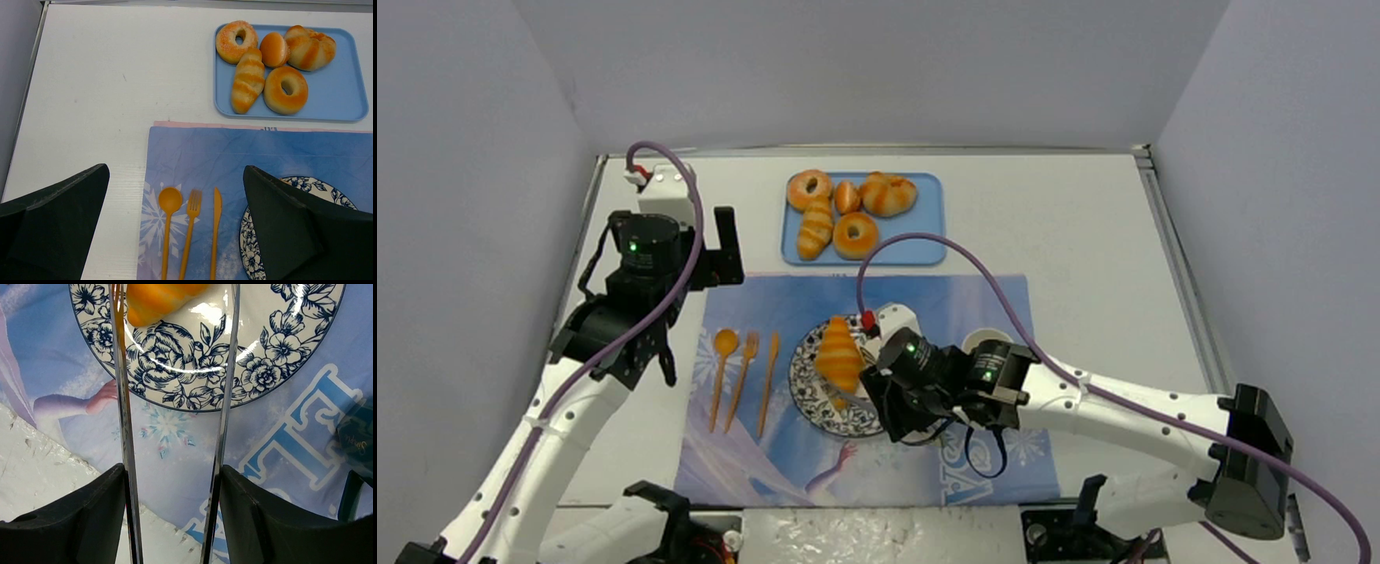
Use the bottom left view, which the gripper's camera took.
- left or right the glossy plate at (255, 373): right
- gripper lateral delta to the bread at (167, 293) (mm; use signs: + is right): -4
